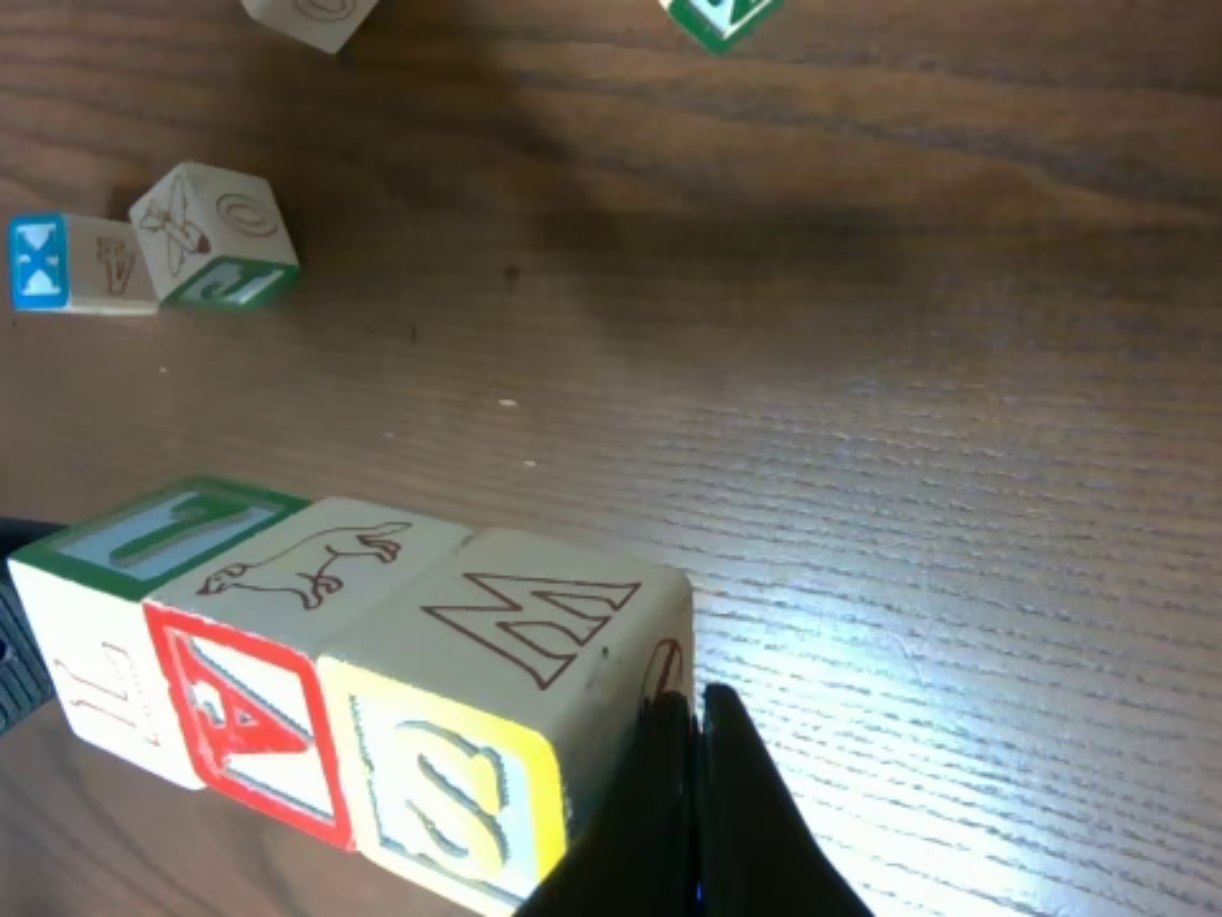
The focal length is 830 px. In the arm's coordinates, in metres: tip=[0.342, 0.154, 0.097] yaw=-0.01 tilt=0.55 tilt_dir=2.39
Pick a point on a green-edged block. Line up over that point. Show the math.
Green-edged block: pixel (232, 284)
Spot straight below the gripper: (863, 578)
Offset right in the image ~ -0.186 m
Offset up in the image ~ 0.075 m
Image right, in the arm's axes = (cos(yaw), sin(yaw)) = (cos(-0.01), sin(-0.01)) = (1.000, -0.010)
Image up, in the arm's axes = (-sin(yaw), cos(yaw)) = (0.010, 1.000)
Move = offset right * image right + offset up * image up = -0.186 * (1.000, -0.010) + 0.075 * (0.010, 1.000) = (-0.185, 0.077) m
Goal = tip + move = (0.342, 0.154) + (-0.185, 0.077) = (0.157, 0.231) m
Length of the move = sqrt((-0.185)**2 + 0.077**2) = 0.200 m
Lined up before moving (within 0.02 m)? 0.200 >= 0.02, so no
